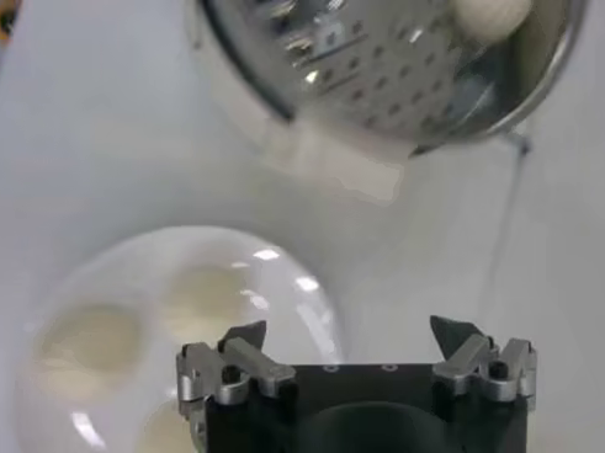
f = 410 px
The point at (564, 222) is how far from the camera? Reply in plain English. About 47 centimeters from the camera.
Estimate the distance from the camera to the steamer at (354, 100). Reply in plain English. Estimated at 32 centimeters.
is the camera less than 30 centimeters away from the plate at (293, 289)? no
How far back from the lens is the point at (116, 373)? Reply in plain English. About 42 centimeters.
